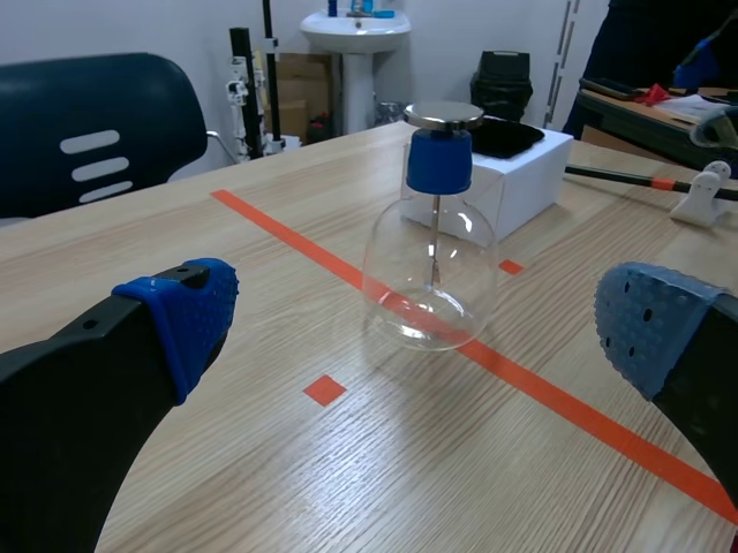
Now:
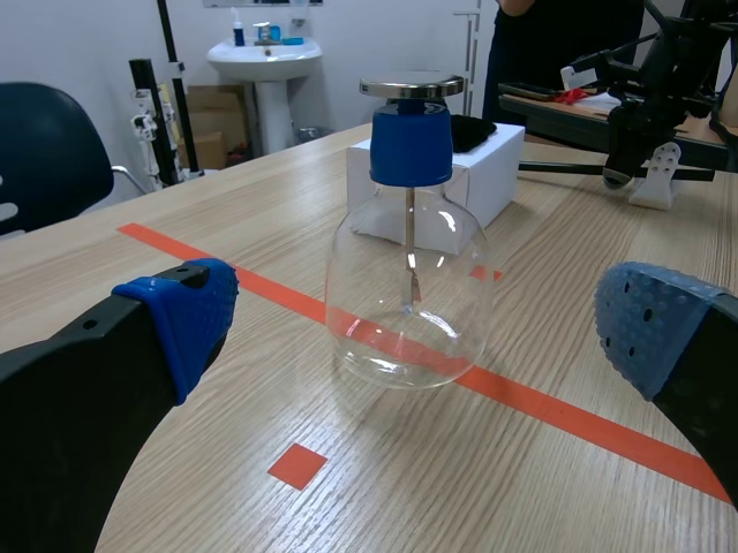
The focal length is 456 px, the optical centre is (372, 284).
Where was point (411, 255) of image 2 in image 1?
[431, 246]
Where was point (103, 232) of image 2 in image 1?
[199, 194]
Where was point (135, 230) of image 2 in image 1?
[223, 196]
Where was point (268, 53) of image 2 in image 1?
[358, 25]
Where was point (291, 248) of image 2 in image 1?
[348, 225]
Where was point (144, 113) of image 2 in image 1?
[238, 79]
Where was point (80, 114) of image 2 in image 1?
[184, 82]
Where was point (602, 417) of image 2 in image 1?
[569, 394]
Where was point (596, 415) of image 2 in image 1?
[565, 392]
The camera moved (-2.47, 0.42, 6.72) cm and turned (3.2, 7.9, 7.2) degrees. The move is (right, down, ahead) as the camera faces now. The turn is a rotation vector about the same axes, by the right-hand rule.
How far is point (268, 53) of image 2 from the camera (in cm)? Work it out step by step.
Match in image 1: (358, 25)
Lens distortion: small
With the camera's turn undone = (358, 25) rotated by (-3.2, -7.9, -7.2) degrees = (265, 61)
Parallax in y = 61 − 53 = 8 px, too small to triangulate
Depth ≈ 218.9 cm
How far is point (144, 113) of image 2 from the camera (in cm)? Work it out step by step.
Match in image 1: (238, 79)
Lens distortion: small
With the camera's turn undone = (238, 79) rotated by (-3.2, -7.9, -7.2) degrees = (146, 121)
Parallax in y = 121 − 113 = 8 px, too small to triangulate
Depth ≈ 160.7 cm
